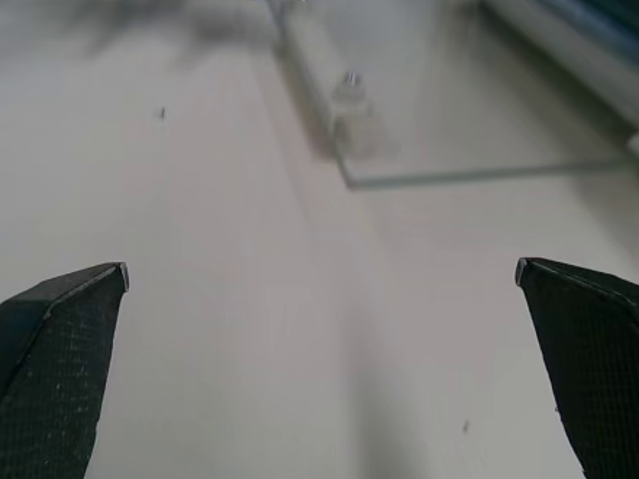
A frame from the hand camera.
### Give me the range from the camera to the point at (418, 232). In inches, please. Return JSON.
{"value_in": 8.5}

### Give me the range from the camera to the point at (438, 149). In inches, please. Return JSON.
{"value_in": 10.1}

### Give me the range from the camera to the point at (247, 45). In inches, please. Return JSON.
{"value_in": 13.1}

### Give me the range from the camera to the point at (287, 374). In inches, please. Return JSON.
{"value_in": 6.5}

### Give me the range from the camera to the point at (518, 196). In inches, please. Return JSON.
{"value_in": 9.2}

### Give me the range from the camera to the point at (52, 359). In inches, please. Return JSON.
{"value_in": 2.8}

